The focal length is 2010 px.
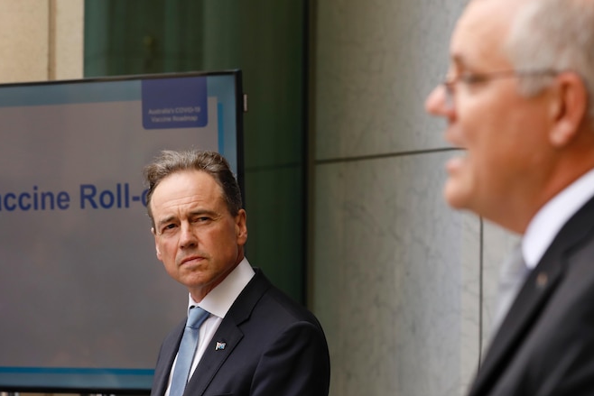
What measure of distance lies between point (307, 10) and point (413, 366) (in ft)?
10.8

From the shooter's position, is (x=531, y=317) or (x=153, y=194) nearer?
(x=531, y=317)

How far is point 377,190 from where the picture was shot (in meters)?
11.9

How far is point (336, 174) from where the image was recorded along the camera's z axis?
42.3 feet

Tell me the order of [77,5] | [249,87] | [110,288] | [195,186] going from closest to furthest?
[195,186] → [110,288] → [77,5] → [249,87]

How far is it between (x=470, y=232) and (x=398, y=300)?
5.57ft

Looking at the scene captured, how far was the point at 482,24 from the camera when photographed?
255 centimetres

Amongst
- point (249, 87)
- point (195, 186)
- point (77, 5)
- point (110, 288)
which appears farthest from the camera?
point (249, 87)

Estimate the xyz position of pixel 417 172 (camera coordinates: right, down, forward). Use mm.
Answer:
(659, -138, 10995)

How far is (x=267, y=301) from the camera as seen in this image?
18.5ft

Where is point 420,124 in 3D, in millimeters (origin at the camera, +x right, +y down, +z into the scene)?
(669, -397, 10905)

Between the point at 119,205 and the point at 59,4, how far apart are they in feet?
8.49

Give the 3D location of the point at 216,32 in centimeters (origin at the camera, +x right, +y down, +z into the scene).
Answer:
(-53, -109, 1327)

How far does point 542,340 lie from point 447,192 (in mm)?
418

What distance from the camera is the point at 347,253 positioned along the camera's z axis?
41.5 feet

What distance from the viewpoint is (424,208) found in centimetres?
1088

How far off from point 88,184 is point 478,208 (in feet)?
20.9

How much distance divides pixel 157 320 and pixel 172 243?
2.83 m

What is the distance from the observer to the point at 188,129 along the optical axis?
8.42 m

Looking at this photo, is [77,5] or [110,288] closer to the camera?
[110,288]

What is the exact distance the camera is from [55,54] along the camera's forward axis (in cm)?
1101

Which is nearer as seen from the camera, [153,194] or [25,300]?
[153,194]

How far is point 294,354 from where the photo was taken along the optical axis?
529 centimetres
